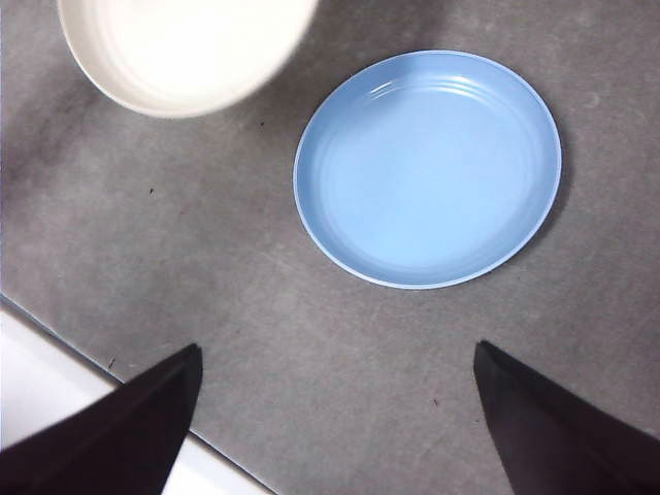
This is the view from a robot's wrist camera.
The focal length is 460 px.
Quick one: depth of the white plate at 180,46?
38.4 centimeters
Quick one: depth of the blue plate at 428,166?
37.2 centimeters
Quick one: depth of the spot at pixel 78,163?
46.9 centimeters
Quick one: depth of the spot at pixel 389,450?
31.8 centimeters
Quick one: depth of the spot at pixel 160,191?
43.3 centimeters
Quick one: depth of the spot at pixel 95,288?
41.8 centimeters
